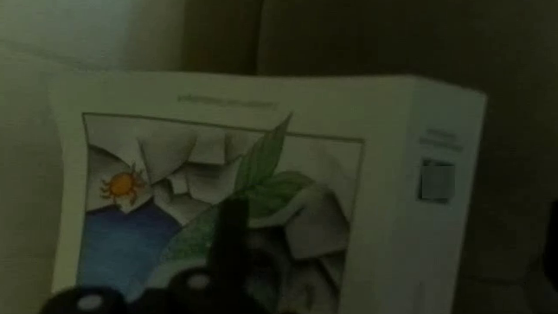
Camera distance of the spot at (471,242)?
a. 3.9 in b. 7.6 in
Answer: b
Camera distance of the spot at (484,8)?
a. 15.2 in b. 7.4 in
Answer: b
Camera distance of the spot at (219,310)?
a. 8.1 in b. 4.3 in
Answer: b
